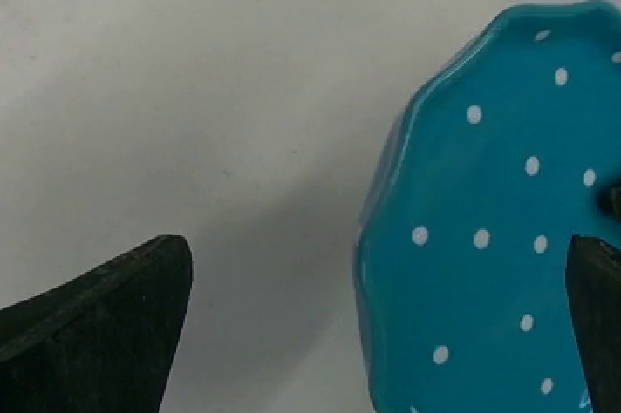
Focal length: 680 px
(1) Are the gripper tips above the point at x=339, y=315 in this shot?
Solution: yes
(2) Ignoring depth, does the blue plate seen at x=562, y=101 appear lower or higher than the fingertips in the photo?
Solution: higher
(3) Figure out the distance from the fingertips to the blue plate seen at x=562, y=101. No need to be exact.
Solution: 0.15 meters
